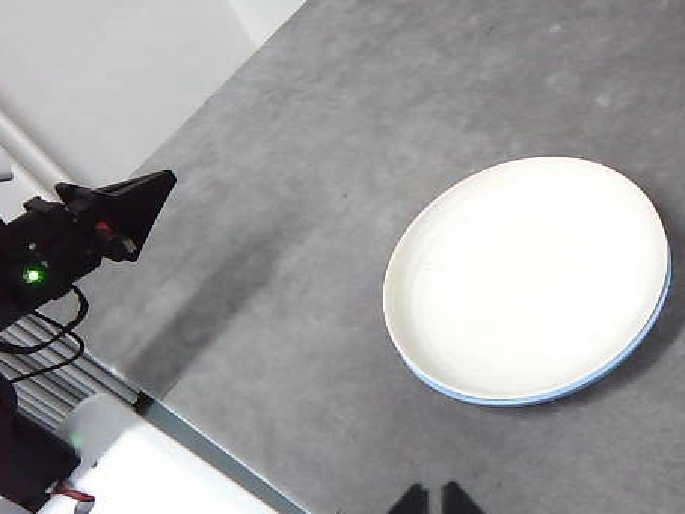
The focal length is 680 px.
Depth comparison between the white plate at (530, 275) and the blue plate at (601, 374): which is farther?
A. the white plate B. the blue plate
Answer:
A
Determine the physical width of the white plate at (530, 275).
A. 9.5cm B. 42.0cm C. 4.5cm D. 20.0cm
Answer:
D
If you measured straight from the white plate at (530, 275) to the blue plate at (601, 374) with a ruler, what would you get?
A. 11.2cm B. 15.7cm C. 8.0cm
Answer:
A
